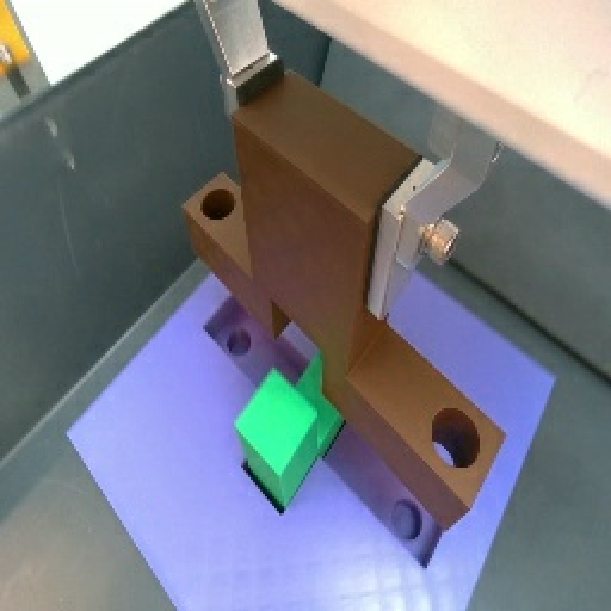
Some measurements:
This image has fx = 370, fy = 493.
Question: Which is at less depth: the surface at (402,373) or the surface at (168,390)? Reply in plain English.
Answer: From the camera's viewpoint, the closer of the surface at (402,373) and the surface at (168,390) is the surface at (402,373).

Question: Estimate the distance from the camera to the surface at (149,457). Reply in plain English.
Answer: The depth at the surface at (149,457) is 231 millimeters.

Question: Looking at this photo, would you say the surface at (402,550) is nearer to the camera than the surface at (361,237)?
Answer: no

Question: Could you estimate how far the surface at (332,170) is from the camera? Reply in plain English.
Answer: The z-distance from the camera to the surface at (332,170) is 117 millimeters.

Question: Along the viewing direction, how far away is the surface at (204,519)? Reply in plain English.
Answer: Judging by eye, the surface at (204,519) is 215 millimeters from the camera.

